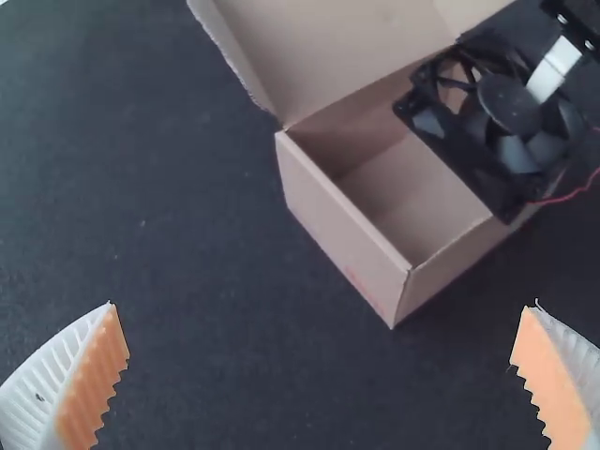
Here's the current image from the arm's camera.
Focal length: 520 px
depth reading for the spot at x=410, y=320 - 0.35 meters
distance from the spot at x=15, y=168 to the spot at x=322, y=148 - 0.32 meters
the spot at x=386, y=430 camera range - 0.31 meters
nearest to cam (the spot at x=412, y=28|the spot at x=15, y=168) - The spot at x=412, y=28
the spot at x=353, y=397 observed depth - 0.33 meters
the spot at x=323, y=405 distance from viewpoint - 0.32 meters
